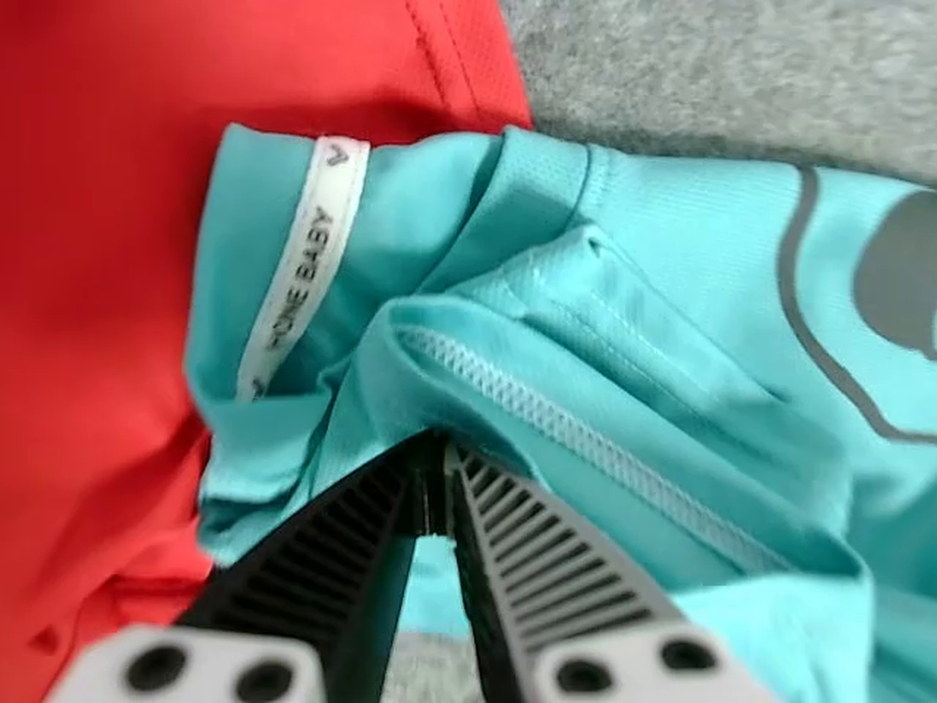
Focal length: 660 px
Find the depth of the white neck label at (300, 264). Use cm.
13.5 cm, roughly.
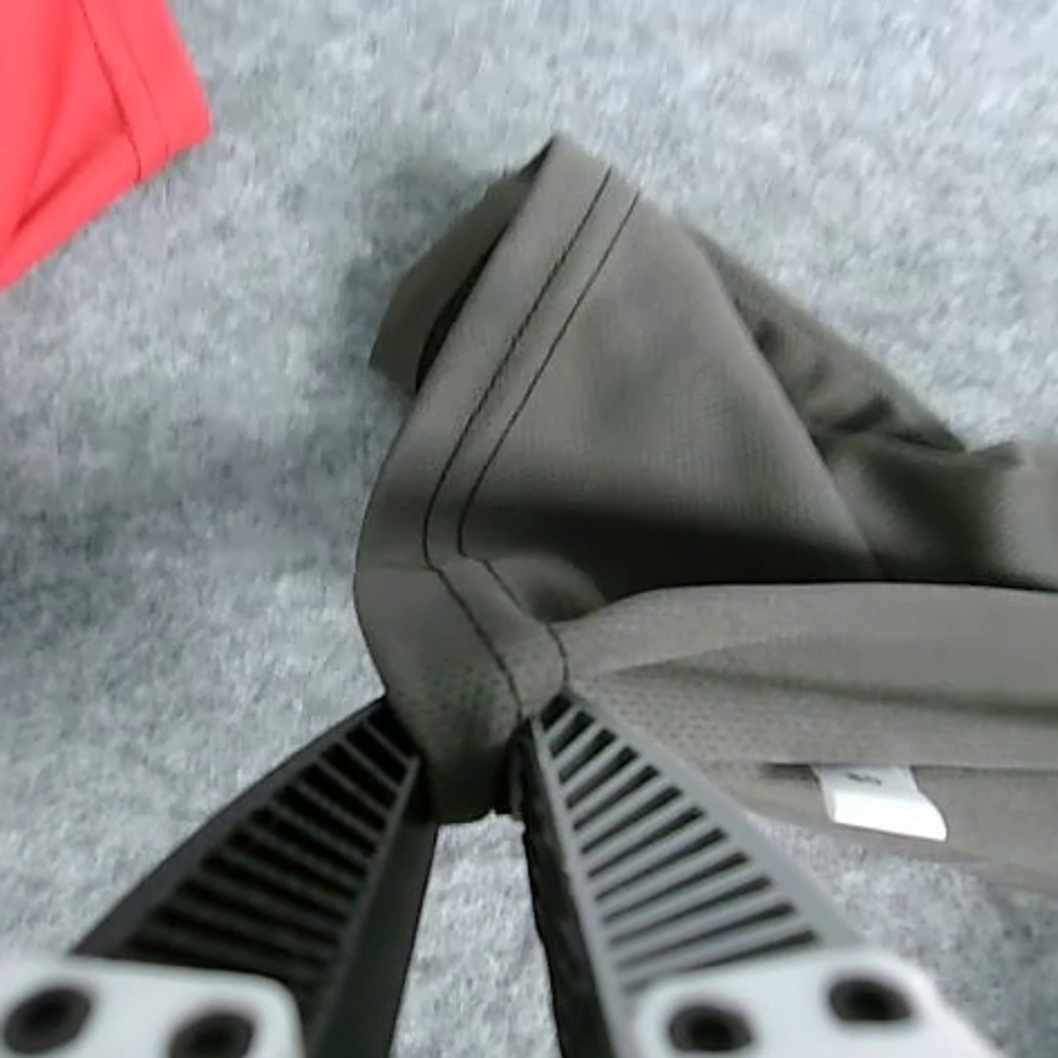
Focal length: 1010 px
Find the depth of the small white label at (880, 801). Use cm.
18.2 cm, roughly.
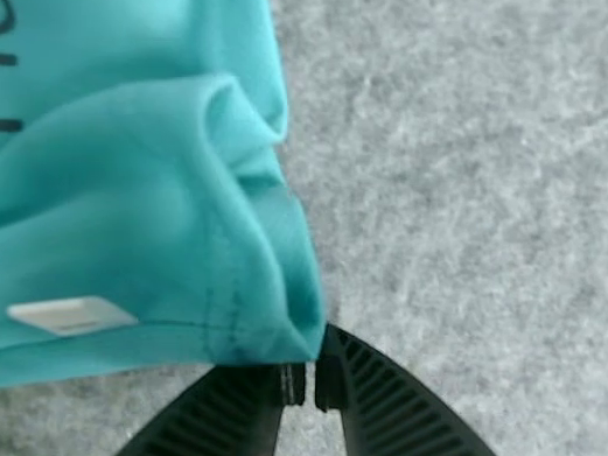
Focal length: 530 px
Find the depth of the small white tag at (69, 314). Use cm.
12.7 cm, roughly.
